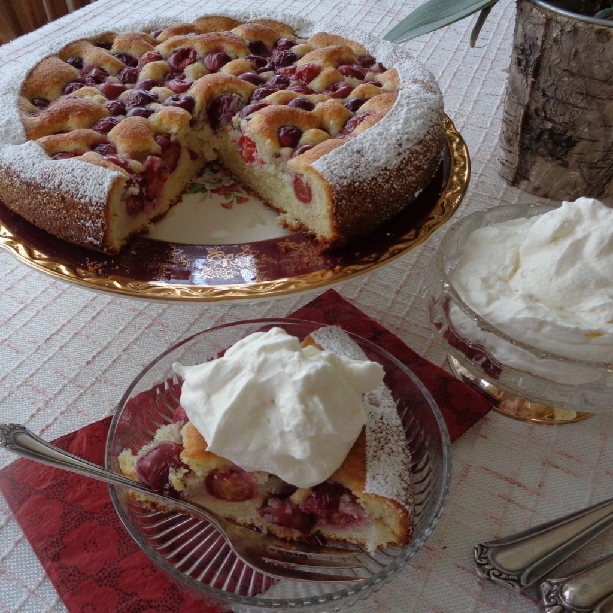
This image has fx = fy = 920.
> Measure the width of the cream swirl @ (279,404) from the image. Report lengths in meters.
Around 0.069 meters.
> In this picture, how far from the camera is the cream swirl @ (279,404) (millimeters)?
Around 341 millimeters.
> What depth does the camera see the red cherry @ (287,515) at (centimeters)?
Around 35.6 centimeters.
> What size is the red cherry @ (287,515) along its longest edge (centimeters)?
Around 2.3 centimeters.
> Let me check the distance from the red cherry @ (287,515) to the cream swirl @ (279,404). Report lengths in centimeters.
Around 4.7 centimeters.
